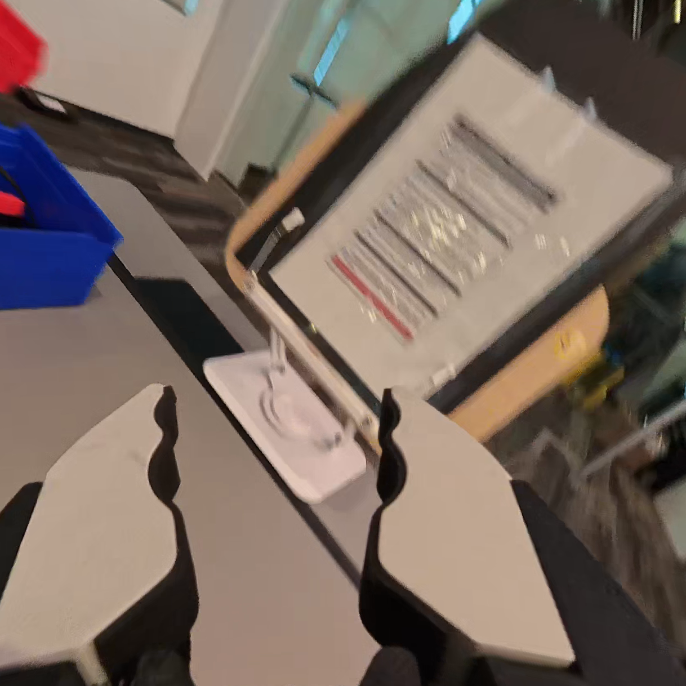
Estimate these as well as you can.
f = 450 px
Depth estimate for pixel (85, 286), please. about 48.8 centimetres
How far is the white printed sheet seen at (445, 246) located from pixel (321, 192)? about 14.2 centimetres
What is the true 3D distance from pixel (85, 286) to pixel (445, 48)? about 42.9 centimetres
Give me the depth of the white printed sheet seen at (445, 246). about 45.8 centimetres
Depth reading at pixel (272, 524)? about 44.3 centimetres
From this vantage point, how far off is pixel (85, 544)? about 6.7 centimetres
Is pixel (321, 192) less than 20 centimetres away from where the picture was taken? no
